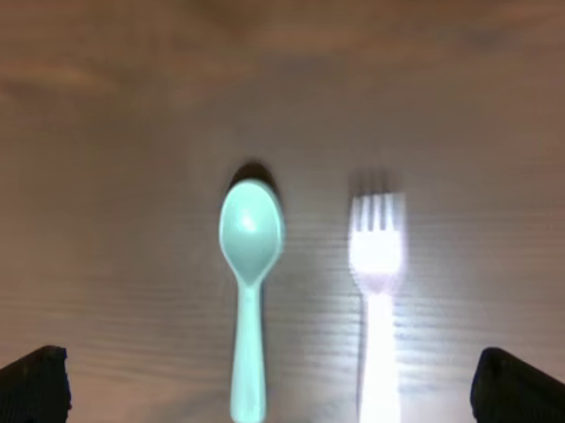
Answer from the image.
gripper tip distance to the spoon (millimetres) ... 140
